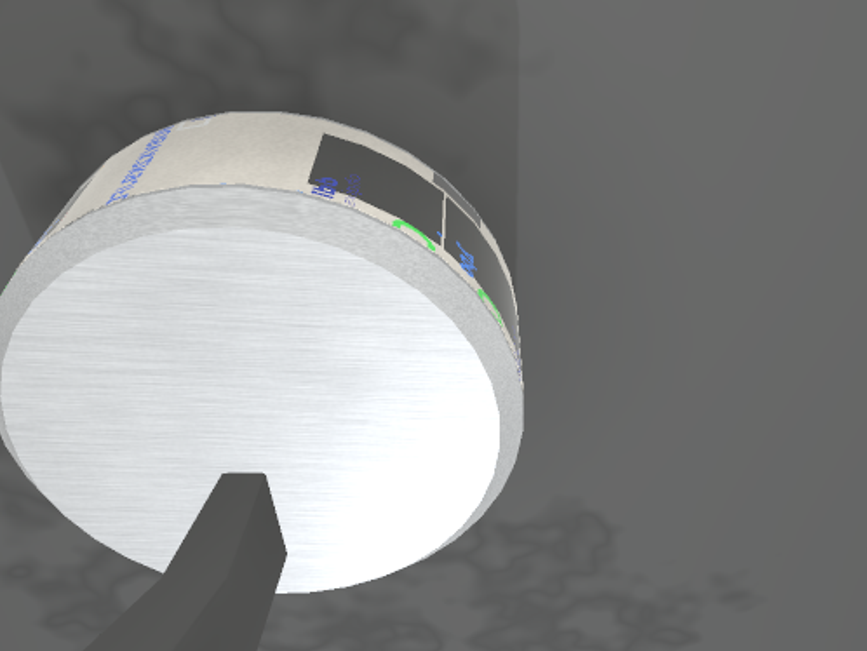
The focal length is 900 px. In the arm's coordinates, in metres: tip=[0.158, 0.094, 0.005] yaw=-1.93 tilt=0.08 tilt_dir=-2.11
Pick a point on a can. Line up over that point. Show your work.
Can: at (263, 347)
Going straight down, the gripper lands at: (542, 270)
Error right in the picture ≈ -0.044 m
Error up in the picture ≈ 0.011 m (as if seen from straight overhead; perspective puts the point's pixel below the landing spot)
Picture right, in the arm's axes = (cos(yaw), sin(yaw)) = (cos(-1.93), sin(-1.93)) = (-0.352, -0.936)
Picture up, in the arm's axes = (-sin(yaw), cos(yaw)) = (0.936, -0.352)
Move = error right · picture right + error up · picture up = -0.044 · (-0.352, -0.936) + 0.011 · (0.936, -0.352) = (0.026, 0.037) m
Target = tip + move = (0.158, 0.094) + (0.026, 0.037) = (0.184, 0.131) m
Distance to move = √(0.026² + 0.037²) = 0.045 m
Lined up before the move (within 0.02 m)? 0.045 ≥ 0.02, so no
